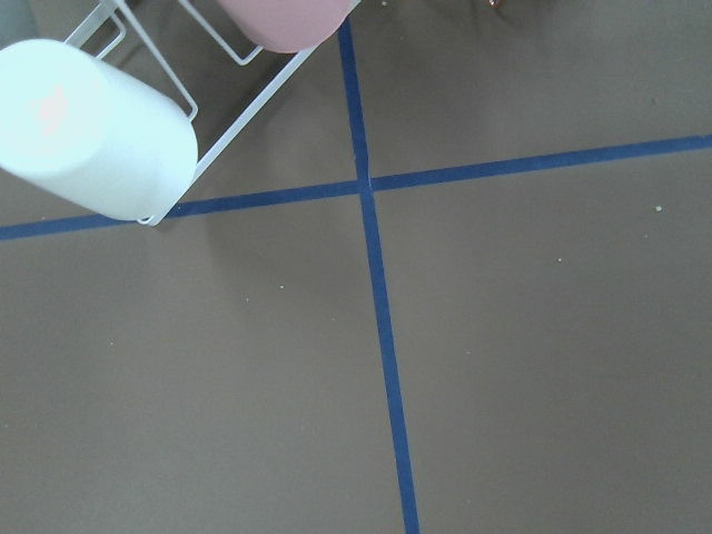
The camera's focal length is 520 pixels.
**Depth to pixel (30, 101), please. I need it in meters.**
0.205

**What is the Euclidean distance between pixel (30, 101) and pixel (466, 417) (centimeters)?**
30.9

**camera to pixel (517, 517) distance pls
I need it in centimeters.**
35.9

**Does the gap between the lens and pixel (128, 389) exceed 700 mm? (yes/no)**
No

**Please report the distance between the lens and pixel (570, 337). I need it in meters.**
0.359

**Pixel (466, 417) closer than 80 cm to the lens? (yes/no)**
Yes

